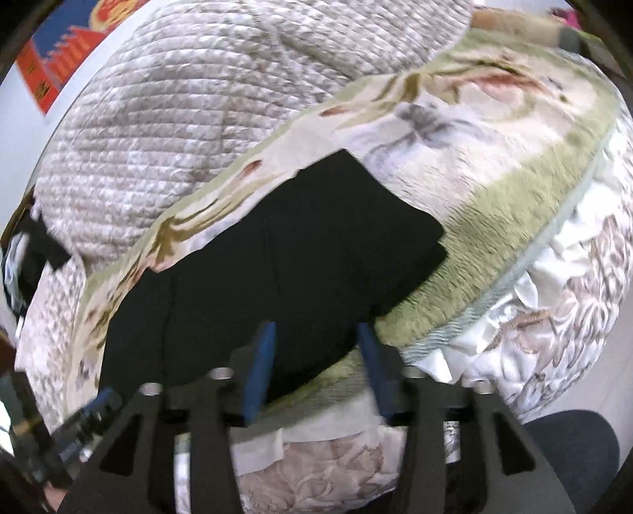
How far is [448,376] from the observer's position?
117 millimetres

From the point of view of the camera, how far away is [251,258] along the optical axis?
0.198 metres

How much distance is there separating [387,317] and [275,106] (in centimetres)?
51.8

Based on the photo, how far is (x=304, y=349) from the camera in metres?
0.135

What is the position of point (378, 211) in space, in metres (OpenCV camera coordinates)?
(0.044, -0.036, 0.160)

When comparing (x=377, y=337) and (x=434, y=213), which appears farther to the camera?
(x=434, y=213)

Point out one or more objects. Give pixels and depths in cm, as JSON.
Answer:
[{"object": "black pants", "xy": [277, 253], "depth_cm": 18.2}]

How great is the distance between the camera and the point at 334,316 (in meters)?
0.134

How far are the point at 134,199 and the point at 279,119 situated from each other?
1.330ft

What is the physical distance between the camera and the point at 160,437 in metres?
0.046

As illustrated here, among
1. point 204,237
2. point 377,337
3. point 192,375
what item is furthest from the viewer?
point 204,237

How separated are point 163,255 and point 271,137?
29.8cm

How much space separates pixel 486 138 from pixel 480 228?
0.116 meters

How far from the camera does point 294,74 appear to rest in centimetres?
41.1

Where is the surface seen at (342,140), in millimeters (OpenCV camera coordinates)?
(36, -160, 284)

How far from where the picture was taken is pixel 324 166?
21.8cm

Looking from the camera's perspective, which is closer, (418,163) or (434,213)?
(434,213)

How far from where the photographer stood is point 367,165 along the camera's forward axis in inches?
8.87
